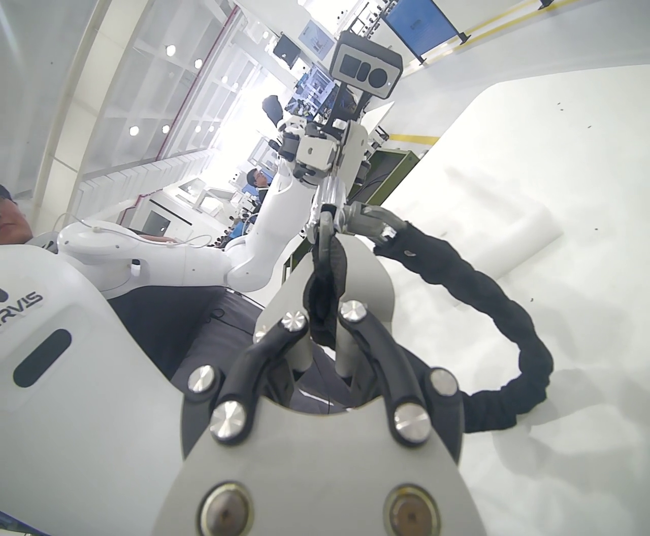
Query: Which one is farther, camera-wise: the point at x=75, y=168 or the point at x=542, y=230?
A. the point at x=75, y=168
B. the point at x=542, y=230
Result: A
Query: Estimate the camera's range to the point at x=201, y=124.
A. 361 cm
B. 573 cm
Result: B
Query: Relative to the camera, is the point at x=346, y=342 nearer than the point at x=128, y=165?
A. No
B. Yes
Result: B
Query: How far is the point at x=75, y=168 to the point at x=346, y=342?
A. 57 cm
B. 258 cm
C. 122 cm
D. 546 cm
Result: D
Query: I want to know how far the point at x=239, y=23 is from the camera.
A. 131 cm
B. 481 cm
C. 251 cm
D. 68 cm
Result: B
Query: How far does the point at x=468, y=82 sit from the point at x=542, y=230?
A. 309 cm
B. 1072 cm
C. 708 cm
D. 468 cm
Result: A
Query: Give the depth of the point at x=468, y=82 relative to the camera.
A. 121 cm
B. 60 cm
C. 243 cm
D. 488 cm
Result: C
